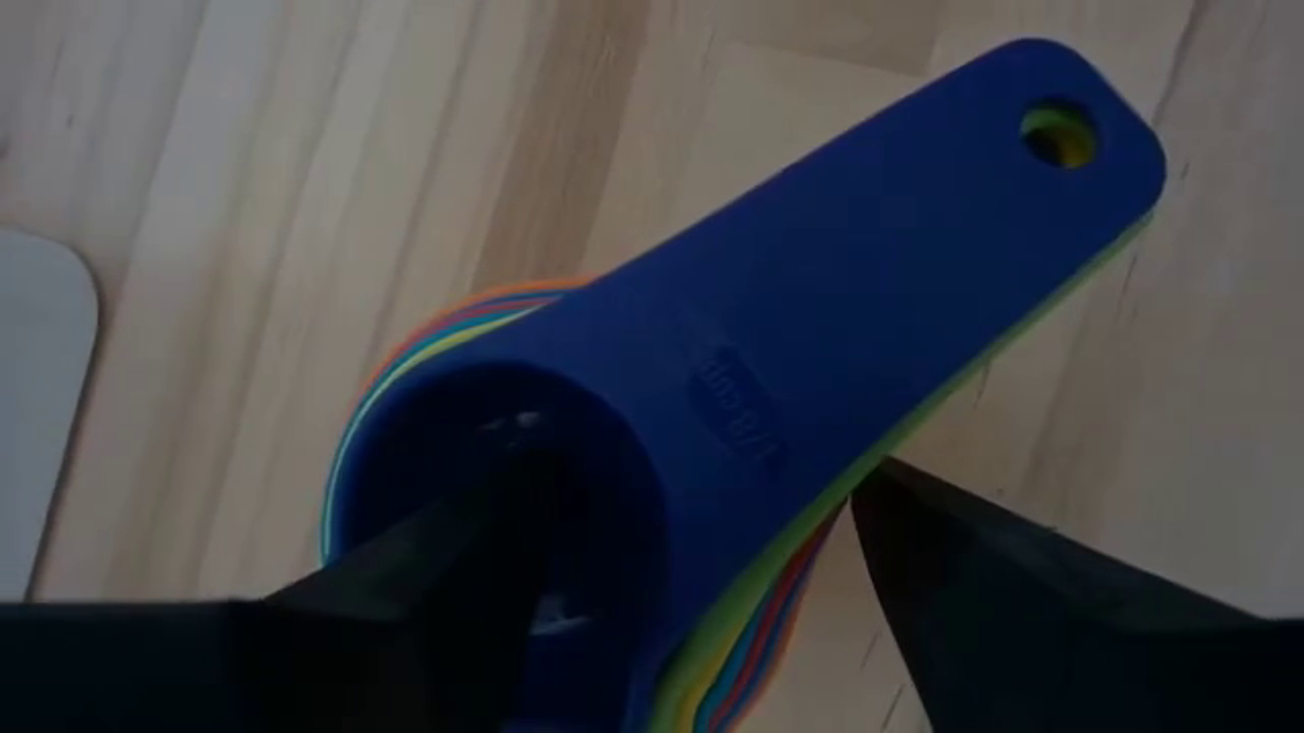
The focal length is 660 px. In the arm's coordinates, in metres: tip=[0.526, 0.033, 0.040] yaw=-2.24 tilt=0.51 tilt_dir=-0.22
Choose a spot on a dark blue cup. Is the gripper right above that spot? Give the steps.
Dark blue cup: pixel (816, 357)
Where the gripper would land: (717, 487)
Gap right in the picture ≈ 0.017 m
Gap up in the picture ≈ 0.017 m
Picture right, in the arm's axes = (cos(yaw), sin(yaw)) = (cos(-2.24), sin(-2.24)) = (-0.620, -0.784)
Picture up, in the arm's axes = (-sin(yaw), cos(yaw)) = (0.784, -0.620)
Move = gap right × picture right + gap up × picture up = 0.017 × (-0.620, -0.784) + 0.017 × (0.784, -0.620) = (0.003, -0.024) m
Goal = tip + move = (0.526, 0.033) + (0.003, -0.024) = (0.529, 0.009) m
Distance to move = √(0.003² + (-0.024)²) = 0.024 m
Lined up (within 0.02 m)? 0.024 ≥ 0.02, so no
